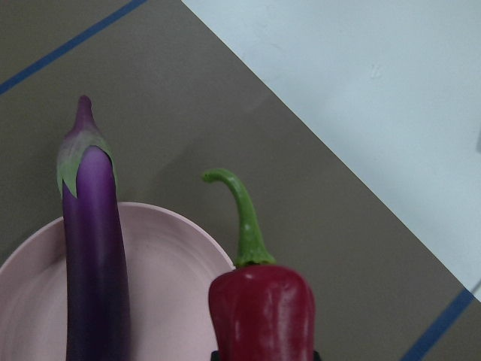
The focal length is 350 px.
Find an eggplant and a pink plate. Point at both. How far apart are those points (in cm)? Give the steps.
Eggplant: pixel (98, 283), depth ≈ 22.5 cm
Pink plate: pixel (174, 259), depth ≈ 27.8 cm
Gap across the image ≈ 4.0 cm
Depth gap = 27.8 - 22.5 = 5.3 cm
Straight-line distance = √(gap across the image² + depth gap²) = √(4.0² + 5.3²) = 6.6 cm
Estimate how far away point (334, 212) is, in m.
0.297
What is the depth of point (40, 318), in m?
0.266
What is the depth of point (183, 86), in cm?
33.5
